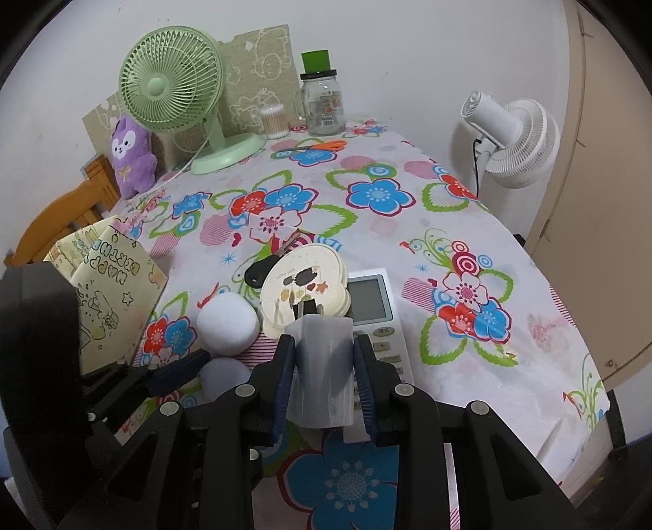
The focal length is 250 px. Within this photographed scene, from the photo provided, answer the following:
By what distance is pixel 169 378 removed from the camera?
0.438 ft

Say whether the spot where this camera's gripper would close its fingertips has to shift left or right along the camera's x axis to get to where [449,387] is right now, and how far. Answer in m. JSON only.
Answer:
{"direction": "right", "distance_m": 0.081}

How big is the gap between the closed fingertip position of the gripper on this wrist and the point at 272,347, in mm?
63

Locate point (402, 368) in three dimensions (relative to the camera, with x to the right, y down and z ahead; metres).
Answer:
(0.046, 0.052, 0.136)

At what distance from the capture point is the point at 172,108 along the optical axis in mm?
288

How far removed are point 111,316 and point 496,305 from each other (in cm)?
32.6

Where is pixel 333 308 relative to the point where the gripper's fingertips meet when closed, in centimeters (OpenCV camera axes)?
(0.5, -1.8, 3.1)

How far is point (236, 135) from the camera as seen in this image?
50.7 cm

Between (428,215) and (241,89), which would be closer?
(428,215)

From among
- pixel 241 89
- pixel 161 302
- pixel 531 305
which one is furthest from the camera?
pixel 241 89

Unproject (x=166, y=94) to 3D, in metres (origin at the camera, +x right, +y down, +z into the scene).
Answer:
(-0.255, -0.298, 0.262)

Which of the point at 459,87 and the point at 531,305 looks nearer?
the point at 531,305

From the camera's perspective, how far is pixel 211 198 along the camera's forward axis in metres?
0.35

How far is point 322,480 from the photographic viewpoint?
0.374 feet

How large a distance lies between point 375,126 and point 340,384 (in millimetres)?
531

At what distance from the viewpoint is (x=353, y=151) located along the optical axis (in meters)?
0.38

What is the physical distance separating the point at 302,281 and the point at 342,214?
4.50 inches

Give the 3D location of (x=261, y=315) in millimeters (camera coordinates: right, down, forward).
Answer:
(-51, 29, 197)

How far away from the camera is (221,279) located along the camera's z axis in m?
0.23

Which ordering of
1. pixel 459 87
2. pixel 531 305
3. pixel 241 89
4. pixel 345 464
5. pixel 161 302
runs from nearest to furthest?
pixel 345 464
pixel 531 305
pixel 161 302
pixel 241 89
pixel 459 87

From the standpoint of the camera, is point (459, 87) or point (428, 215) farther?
point (459, 87)

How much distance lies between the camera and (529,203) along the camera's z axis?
834 millimetres

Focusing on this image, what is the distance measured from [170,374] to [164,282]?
0.14m

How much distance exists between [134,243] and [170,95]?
0.28 meters

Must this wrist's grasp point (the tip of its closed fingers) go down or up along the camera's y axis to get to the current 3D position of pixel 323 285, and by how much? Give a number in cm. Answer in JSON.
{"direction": "up", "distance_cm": 3.2}

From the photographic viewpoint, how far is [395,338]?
14.9 cm

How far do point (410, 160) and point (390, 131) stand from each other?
6.19 inches
